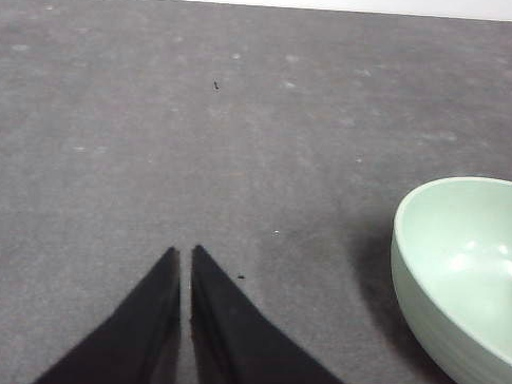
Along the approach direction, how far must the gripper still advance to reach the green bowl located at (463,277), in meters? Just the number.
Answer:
0.12
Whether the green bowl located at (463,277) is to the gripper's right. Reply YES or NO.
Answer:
YES
